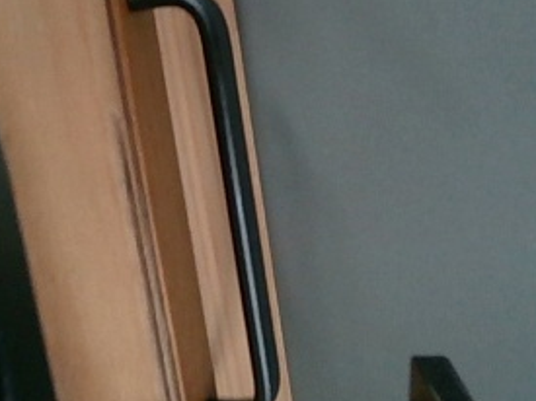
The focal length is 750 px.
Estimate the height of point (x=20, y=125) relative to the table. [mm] 211 millimetres
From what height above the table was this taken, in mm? 374 millimetres
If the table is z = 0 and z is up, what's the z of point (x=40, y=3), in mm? 190 millimetres
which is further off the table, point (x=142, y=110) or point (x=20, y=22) Point (x=20, y=22)
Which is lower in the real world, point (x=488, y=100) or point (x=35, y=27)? Point (x=488, y=100)
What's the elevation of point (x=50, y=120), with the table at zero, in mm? 197 millimetres
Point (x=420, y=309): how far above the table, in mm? 0 millimetres
